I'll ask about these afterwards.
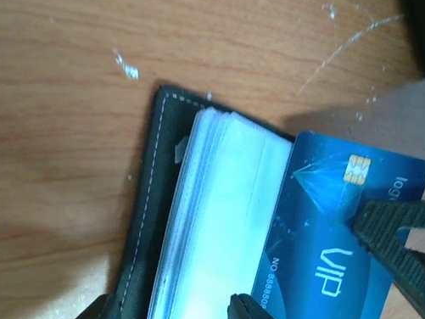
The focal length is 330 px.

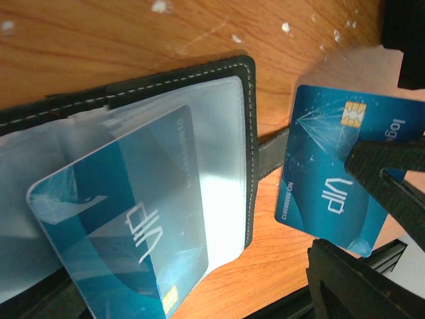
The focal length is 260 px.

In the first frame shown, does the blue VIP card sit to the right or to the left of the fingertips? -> right
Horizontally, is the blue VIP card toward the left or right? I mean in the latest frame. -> left
